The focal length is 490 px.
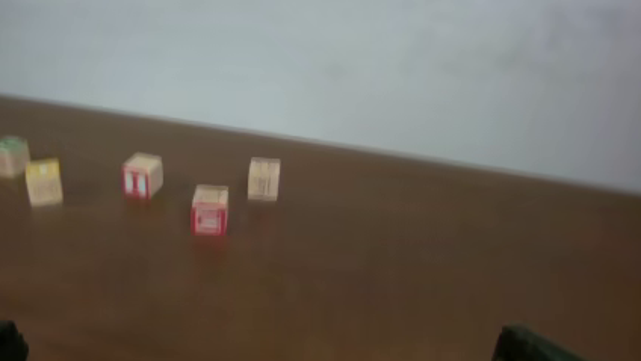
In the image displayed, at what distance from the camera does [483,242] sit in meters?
0.479

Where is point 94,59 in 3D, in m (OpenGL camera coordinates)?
(-0.310, 0.166, -0.634)

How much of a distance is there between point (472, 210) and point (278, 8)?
0.313 metres

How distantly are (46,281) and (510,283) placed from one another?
0.372 m

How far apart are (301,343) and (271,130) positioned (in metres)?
0.359

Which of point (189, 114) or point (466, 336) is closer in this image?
point (466, 336)

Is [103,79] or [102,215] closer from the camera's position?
[102,215]

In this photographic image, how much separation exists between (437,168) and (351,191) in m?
0.133

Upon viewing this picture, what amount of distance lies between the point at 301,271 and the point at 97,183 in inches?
9.56

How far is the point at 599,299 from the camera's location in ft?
1.393

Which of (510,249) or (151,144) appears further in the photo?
(151,144)

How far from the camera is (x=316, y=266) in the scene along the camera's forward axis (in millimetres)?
415

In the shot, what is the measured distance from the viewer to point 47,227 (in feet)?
1.354

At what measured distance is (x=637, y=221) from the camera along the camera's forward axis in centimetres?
55.0

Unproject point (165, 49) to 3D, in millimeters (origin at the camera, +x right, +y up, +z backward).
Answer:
(-202, 171, -613)

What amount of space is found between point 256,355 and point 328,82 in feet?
1.219

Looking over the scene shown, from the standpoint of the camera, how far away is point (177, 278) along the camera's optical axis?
37.8 centimetres

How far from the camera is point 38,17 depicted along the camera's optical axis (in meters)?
0.617

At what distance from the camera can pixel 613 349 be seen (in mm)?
375

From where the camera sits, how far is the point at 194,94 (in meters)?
0.637

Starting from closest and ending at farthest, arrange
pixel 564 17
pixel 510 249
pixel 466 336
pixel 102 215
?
pixel 466 336 < pixel 102 215 < pixel 510 249 < pixel 564 17

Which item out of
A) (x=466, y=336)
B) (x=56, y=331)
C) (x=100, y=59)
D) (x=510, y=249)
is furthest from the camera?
(x=100, y=59)

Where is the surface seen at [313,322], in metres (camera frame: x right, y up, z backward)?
(-0.006, -0.102, -0.358)
